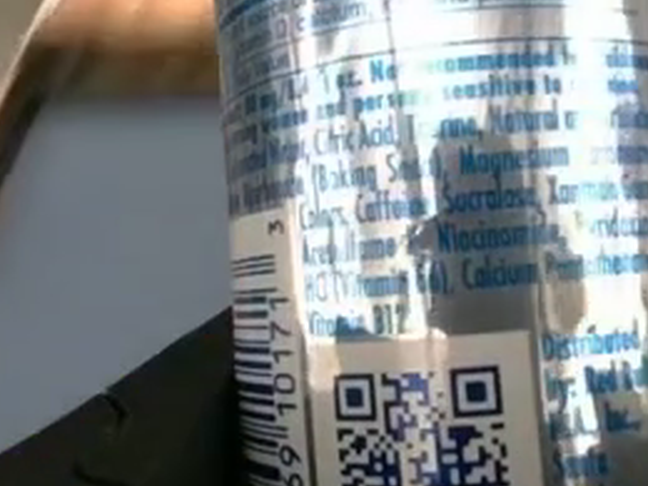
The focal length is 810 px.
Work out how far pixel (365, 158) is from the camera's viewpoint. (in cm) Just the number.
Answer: 7.2
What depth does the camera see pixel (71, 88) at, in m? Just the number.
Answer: 0.680
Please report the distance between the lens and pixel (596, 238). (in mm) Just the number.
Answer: 69
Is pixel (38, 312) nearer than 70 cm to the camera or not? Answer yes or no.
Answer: yes
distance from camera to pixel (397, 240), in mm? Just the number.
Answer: 70
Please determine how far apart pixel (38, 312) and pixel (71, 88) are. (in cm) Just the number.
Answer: 21.1
